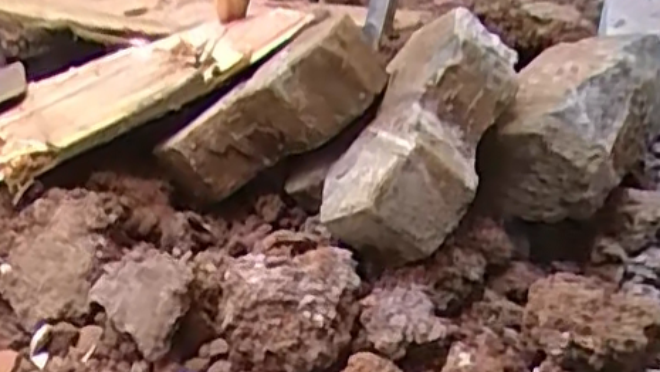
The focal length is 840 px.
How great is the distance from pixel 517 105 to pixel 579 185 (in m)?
0.078

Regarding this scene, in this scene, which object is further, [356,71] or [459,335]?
[356,71]

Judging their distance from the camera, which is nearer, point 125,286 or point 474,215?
point 125,286

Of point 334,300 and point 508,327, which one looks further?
point 508,327

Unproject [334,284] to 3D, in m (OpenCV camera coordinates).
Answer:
(0.003, 0.064, 0.548)

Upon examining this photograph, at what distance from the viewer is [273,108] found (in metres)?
0.637

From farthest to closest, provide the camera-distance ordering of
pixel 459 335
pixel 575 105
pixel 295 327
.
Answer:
pixel 575 105
pixel 459 335
pixel 295 327

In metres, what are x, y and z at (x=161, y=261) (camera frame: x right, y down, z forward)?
(-0.111, 0.050, 0.554)

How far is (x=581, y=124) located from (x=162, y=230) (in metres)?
0.335

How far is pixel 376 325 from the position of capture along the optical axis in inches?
21.12

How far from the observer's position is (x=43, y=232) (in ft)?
2.044

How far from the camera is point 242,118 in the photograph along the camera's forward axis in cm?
66.2

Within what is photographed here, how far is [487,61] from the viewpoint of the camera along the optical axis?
2.085 feet

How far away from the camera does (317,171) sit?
0.653 metres

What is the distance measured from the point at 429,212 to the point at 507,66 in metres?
0.157

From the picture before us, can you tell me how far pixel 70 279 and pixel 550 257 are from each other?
1.210 feet

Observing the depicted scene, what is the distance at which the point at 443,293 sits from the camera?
0.591 m

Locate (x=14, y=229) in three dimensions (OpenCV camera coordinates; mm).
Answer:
(-236, 32, 629)

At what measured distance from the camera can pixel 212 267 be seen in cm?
65.3

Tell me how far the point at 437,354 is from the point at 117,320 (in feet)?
0.698

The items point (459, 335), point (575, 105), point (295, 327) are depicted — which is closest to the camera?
point (295, 327)

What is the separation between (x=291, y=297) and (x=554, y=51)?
36.9 cm

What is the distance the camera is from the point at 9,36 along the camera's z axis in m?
1.356
